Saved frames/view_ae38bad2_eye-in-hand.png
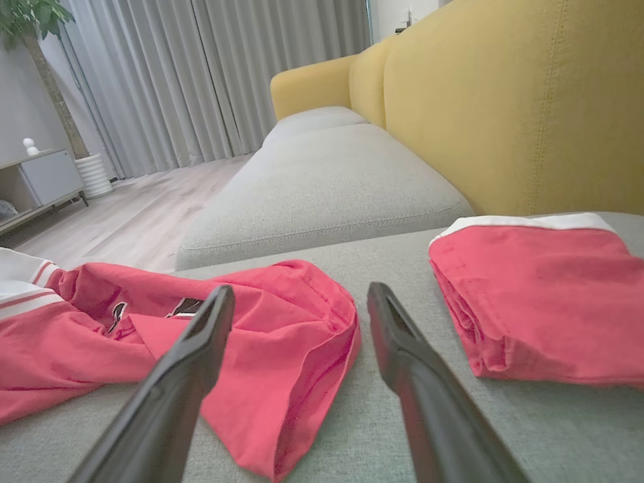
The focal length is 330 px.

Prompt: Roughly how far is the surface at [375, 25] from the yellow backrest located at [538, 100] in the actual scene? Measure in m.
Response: 2.888

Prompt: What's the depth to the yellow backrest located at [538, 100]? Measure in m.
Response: 0.488

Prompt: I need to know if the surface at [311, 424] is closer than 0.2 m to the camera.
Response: Yes.

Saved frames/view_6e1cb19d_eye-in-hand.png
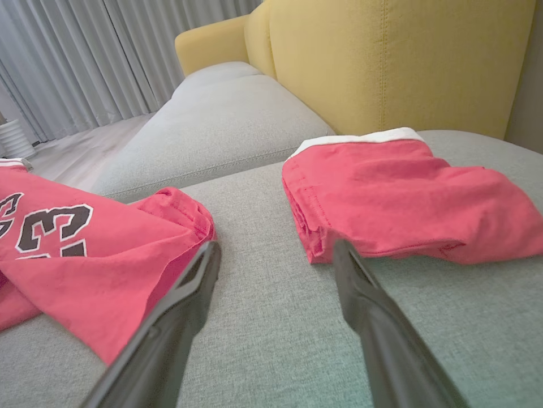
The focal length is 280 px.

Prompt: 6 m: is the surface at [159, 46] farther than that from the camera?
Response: No.

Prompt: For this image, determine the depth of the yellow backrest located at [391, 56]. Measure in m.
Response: 0.485

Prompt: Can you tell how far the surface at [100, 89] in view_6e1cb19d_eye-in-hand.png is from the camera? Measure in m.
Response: 3.181

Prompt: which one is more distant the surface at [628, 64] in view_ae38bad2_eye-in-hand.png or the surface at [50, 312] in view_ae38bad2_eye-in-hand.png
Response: surface at [628, 64] in view_ae38bad2_eye-in-hand.png

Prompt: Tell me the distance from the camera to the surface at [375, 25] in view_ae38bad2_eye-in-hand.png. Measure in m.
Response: 2.895

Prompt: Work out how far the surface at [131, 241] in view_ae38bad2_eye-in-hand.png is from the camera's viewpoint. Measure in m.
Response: 1.680

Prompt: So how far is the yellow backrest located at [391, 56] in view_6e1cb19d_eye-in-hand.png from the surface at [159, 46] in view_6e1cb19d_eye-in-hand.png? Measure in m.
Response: 3.311

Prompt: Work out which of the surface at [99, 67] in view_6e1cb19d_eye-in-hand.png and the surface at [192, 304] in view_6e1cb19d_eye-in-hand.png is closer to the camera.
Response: surface at [192, 304] in view_6e1cb19d_eye-in-hand.png

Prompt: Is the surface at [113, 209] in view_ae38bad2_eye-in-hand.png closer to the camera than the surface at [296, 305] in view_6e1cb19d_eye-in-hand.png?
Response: No.

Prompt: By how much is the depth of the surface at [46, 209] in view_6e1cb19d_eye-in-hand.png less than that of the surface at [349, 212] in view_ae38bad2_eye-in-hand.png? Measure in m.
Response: 0.321

